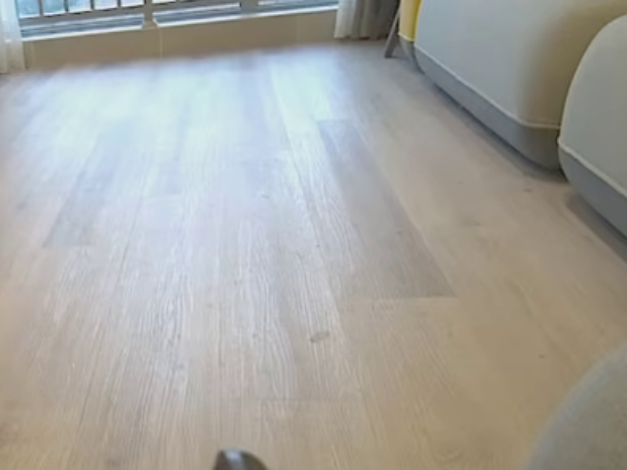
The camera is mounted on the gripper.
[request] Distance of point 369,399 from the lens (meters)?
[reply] 1.089 meters
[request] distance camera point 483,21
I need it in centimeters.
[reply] 229.7 centimeters
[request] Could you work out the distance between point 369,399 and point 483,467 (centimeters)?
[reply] 17.6 centimeters
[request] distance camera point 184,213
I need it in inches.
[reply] 71.3 inches
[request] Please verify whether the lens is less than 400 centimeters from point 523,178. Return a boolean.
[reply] true
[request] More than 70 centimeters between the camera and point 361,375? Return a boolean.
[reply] true
